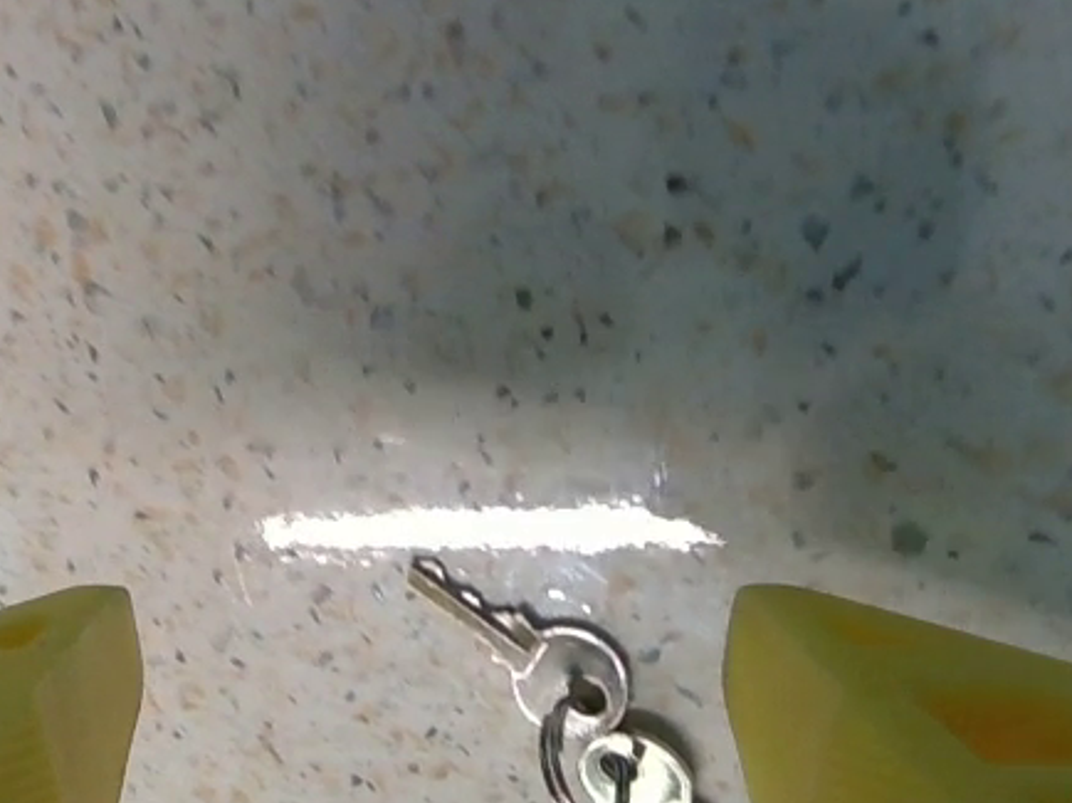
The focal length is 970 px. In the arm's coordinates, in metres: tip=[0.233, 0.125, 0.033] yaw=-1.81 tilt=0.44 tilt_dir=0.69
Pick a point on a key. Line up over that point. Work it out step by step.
Key: pixel (487, 616)
Spot straight below the gripper: (505, 520)
Gap right in the image ≈ -0.003 m
Gap up in the image ≈ -0.013 m
Image right, in the arm's axes = (cos(yaw), sin(yaw)) = (cos(-1.81), sin(-1.81)) = (-0.237, -0.972)
Image up, in the arm's axes = (-sin(yaw), cos(yaw)) = (0.972, -0.237)
Move = gap right × image right + gap up × image up = -0.003 × (-0.237, -0.972) + (-0.013) × (0.972, -0.237) = (-0.012, 0.006) m
Goal = tip + move = (0.233, 0.125) + (-0.012, 0.006) = (0.221, 0.131) m
Distance to move = √((-0.012)² + 0.006²) = 0.013 m
Lined up before moving (within 0.02 m)? 0.013 < 0.02, so yes
